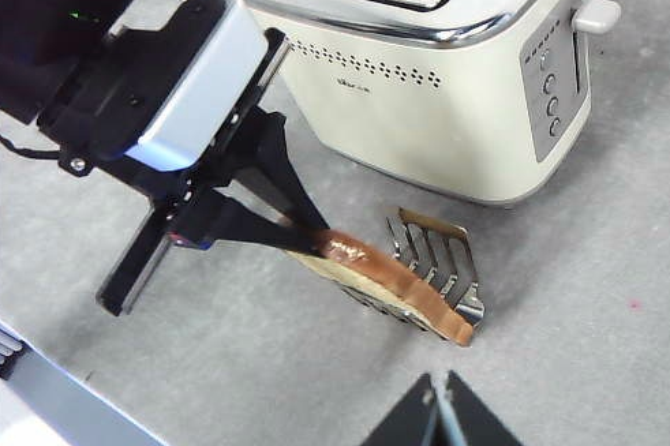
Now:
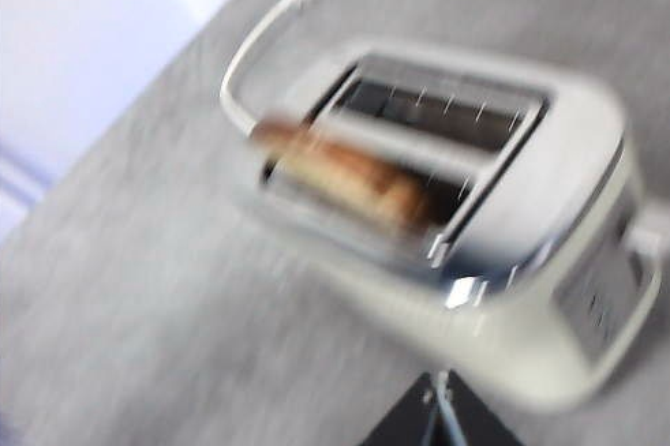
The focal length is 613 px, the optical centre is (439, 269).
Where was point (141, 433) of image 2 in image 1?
[103, 269]
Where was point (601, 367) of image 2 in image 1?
[545, 165]
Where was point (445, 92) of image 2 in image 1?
out of view
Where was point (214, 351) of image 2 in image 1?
hidden
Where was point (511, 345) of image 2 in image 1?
[482, 107]
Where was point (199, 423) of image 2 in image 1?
[166, 255]
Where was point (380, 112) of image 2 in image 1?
out of view
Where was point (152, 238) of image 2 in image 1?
hidden
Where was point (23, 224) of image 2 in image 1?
out of view
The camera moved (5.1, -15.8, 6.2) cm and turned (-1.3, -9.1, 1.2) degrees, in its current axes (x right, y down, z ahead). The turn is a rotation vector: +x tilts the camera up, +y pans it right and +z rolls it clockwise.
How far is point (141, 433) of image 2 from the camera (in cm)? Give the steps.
Same point in image 1: (103, 269)
Lens distortion: small
With the camera's turn undone = (103, 269) rotated by (1.3, 9.1, -1.2) degrees = (220, 261)
Disparity in y = 261 − 433 = -172 px
Pixels from centre = 261 − 269 = -8 px
Depth = (focal length × move down − pixels from centre × move ahead) ÷ disparity = (613 × (-15.8) − (-8) × 6.2) ÷ (-172) = (-9685.4 − (-49.6)) ÷ (-172) = -9635.8 ÷ (-172) = 56.0 cm
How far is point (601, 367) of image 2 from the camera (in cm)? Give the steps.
Same point in image 1: (545, 165)
Lens distortion: small
With the camera's turn undone = (545, 165) rotated by (1.3, 9.1, -1.2) degrees = (647, 143)
Disparity in y = 143 − 367 = -224 px
Pixels from centre = 143 − 269 = -126 px
Depth = (focal length × move down − pixels from centre × move ahead) ÷ disparity = (613 × (-15.8) − (-126) × 6.2) ÷ (-224) = (-9685.4 − (-781.2)) ÷ (-224) = -8904.2 ÷ (-224) = 39.8 cm
